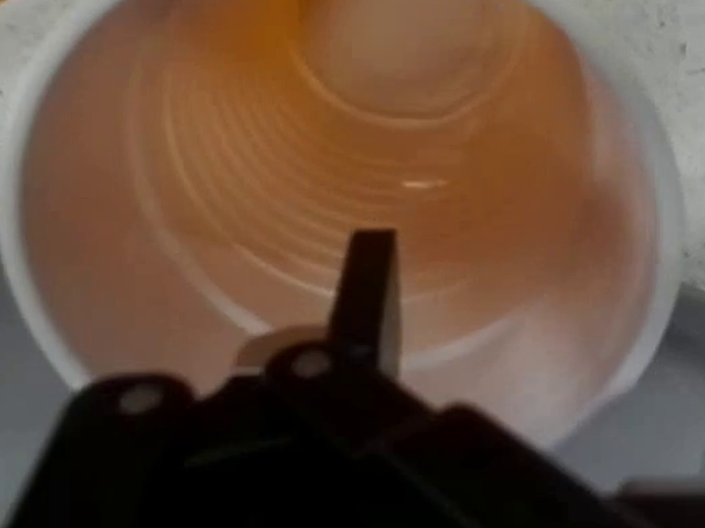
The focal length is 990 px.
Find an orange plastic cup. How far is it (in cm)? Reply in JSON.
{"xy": [325, 80], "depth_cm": 24.6}
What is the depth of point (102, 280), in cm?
15.2
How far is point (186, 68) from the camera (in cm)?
17.8
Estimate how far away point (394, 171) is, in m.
0.24
